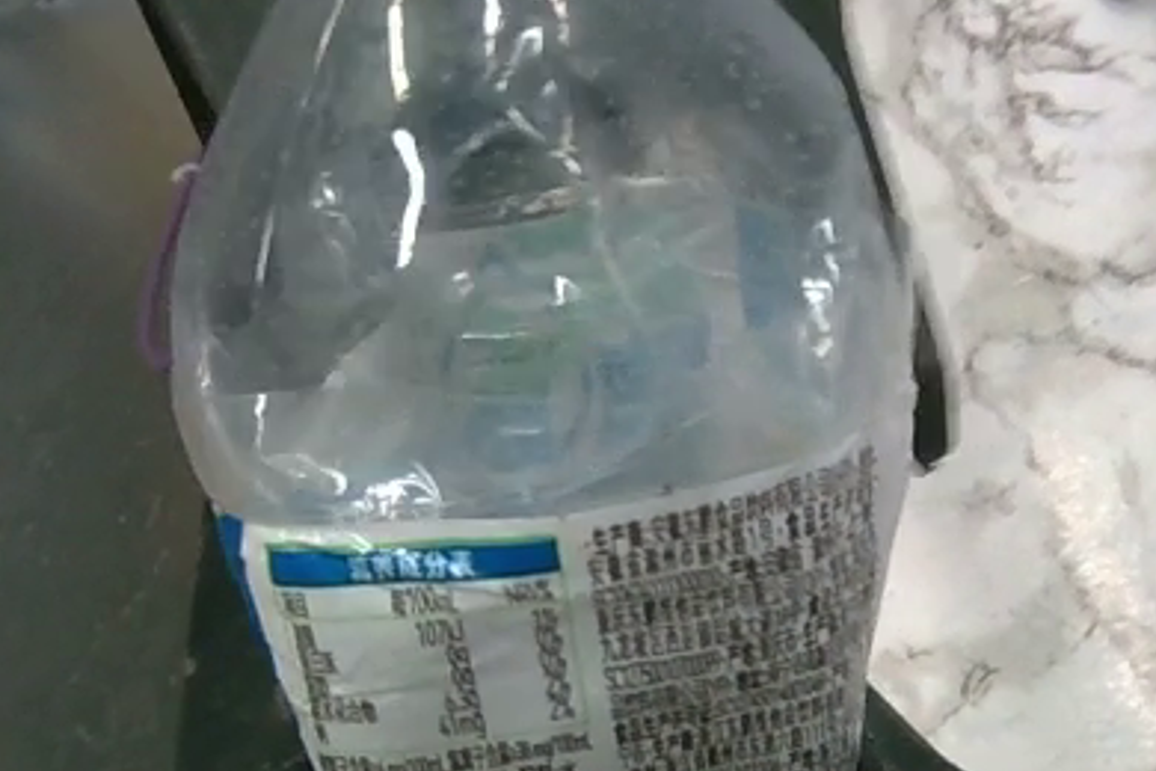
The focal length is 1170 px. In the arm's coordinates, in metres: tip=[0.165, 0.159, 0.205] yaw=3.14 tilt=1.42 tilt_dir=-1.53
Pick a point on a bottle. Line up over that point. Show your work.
Bottle: at (546, 300)
Where the gripper would land: (636, 697)
Error right in the image ≈ 0.022 m (measured in the arm's xy plane; from this camera angle, the point appears left of the landing spot)
Error up in the image ≈ -0.007 m (measured in the arm's xy plane; from this camera angle, the point appears above the landing spot)
Image right, in the arm's axes = (cos(yaw), sin(yaw)) = (cos(3.14), sin(3.14)) = (-1.000, 0.002)
Image up, in the arm's axes = (-sin(yaw), cos(yaw)) = (-0.002, -1.000)
Move = error right * image right + error up * image up = 0.022 * (-1.000, 0.002) + (-0.007) * (-0.002, -1.000) = (-0.022, 0.007) m
Goal = tip + move = (0.165, 0.159) + (-0.022, 0.007) = (0.143, 0.166) m
Distance to move = sqrt((-0.022)^2 + 0.007^2) = 0.023 m
Lined up already (within 0.02 m)? 0.023 >= 0.02, so no
